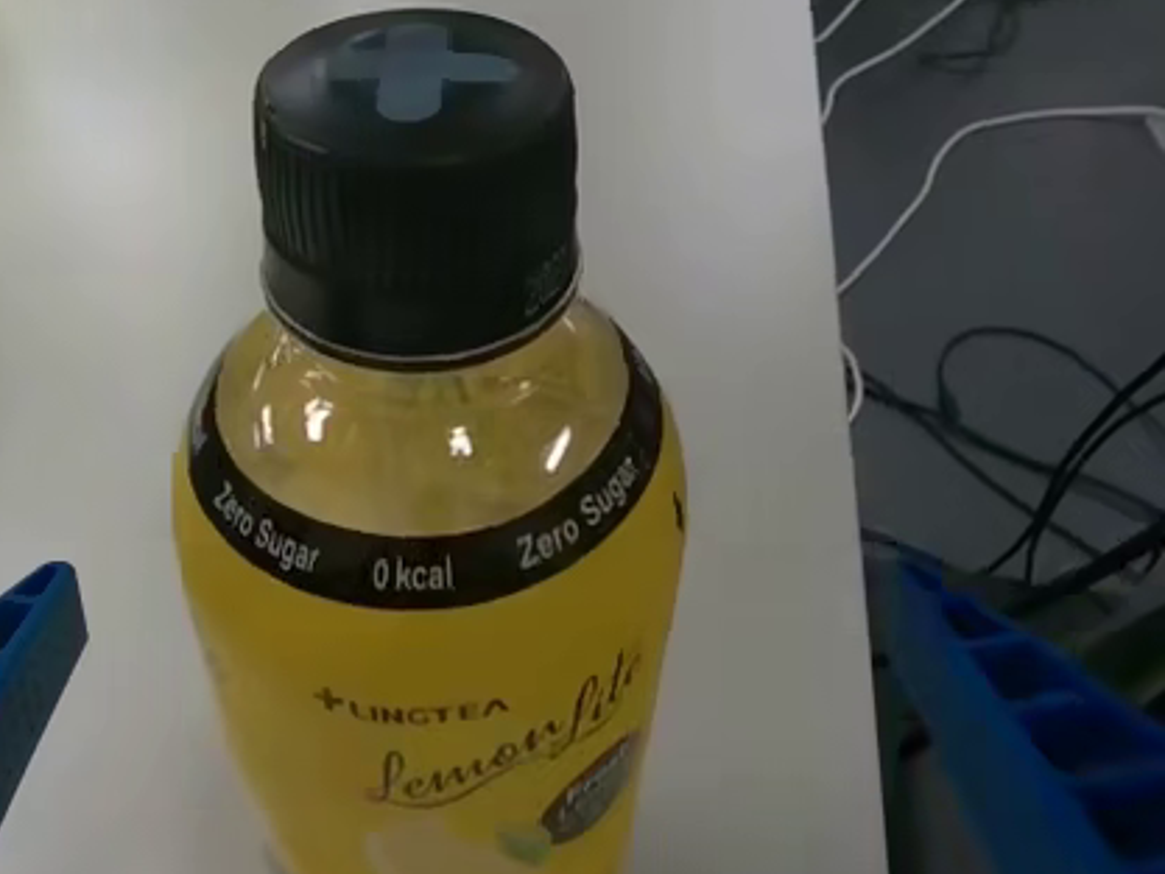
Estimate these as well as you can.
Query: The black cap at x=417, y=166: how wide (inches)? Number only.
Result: 1.2
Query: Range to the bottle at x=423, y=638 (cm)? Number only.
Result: 10.9
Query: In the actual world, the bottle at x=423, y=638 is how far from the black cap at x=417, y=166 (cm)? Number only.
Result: 4.8
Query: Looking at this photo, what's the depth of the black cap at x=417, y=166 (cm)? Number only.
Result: 9.1
